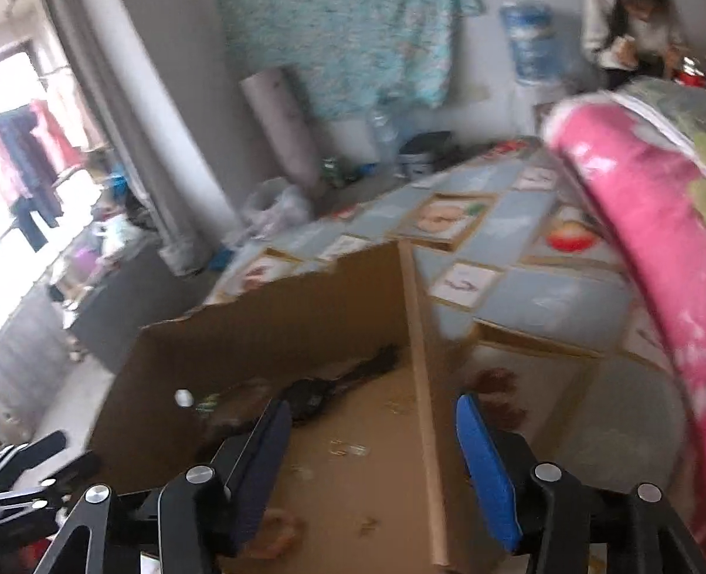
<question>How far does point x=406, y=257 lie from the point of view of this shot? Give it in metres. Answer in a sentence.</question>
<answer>Point x=406, y=257 lies at roughly 0.250 m from the camera.</answer>
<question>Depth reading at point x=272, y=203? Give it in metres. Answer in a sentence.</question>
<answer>Seen from the camera, point x=272, y=203 lies at a depth of 1.779 m.</answer>
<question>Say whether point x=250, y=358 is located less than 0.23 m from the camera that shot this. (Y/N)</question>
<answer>N</answer>
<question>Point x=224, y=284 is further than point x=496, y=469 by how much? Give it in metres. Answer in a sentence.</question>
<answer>The range offset of point x=224, y=284 beyond point x=496, y=469 is 0.511 m.</answer>
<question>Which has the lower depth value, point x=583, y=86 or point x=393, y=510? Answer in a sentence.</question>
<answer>For point x=583, y=86 versus point x=393, y=510, closer to the camera is point x=393, y=510.</answer>
